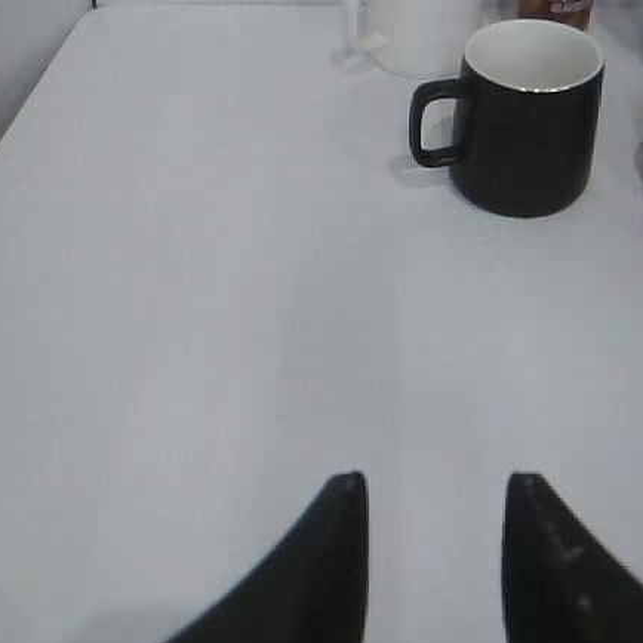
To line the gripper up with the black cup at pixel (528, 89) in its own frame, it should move 5.3 cm to the right and 5.6 cm up.
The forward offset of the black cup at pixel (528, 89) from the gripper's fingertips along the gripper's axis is 30.4 cm.
